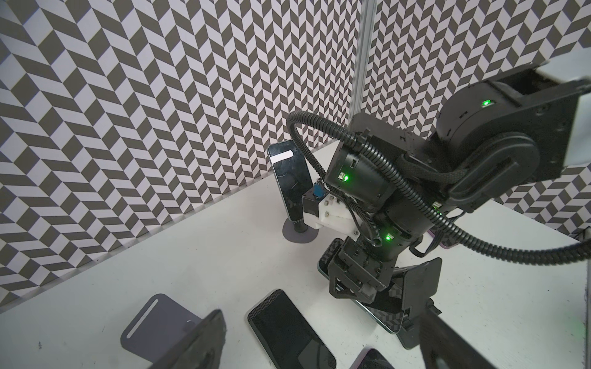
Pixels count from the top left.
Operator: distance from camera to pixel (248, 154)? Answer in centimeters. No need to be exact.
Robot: 59 centimeters
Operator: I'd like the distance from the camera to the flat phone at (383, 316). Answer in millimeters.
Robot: 308 millimeters
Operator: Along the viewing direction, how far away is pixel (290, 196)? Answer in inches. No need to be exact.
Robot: 16 inches
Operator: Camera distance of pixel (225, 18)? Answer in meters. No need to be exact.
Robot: 0.40 meters
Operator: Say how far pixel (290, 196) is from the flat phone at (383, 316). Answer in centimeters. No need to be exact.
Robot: 25 centimeters
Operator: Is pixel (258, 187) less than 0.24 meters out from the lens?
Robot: nope
